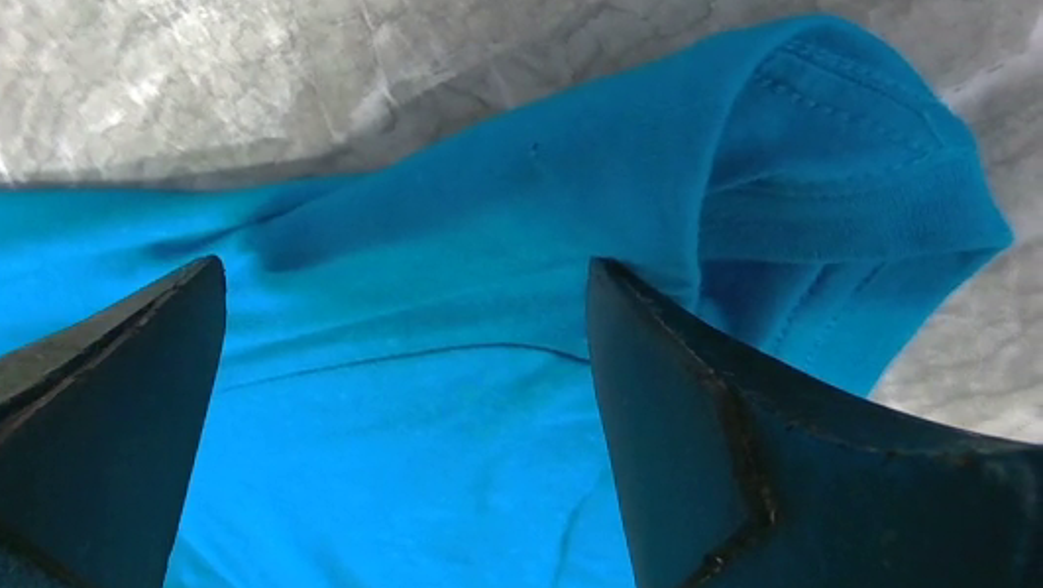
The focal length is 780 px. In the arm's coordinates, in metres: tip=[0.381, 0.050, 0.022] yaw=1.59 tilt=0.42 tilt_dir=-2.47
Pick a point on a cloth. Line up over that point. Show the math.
Cloth: at (403, 494)
Going straight down, the gripper lands at: (406, 268)
Error right in the picture: about -0.005 m
Error up in the picture: about -0.079 m
Picture right, in the arm's axes = (cos(yaw), sin(yaw)) = (cos(1.59), sin(1.59)) = (-0.019, 1.000)
Picture up, in the arm's axes = (-sin(yaw), cos(yaw)) = (-1.000, -0.019)
Move = error right * picture right + error up * picture up = -0.005 * (-0.019, 1.000) + (-0.079) * (-1.000, -0.019) = (0.079, -0.003) m
Target = tip + move = (0.381, 0.050) + (0.079, -0.003) = (0.460, 0.047) m
Distance to move = sqrt(0.079^2 + (-0.003)^2) = 0.079 m
Lined up before the move (within 0.02 m)? 0.079 >= 0.02, so no
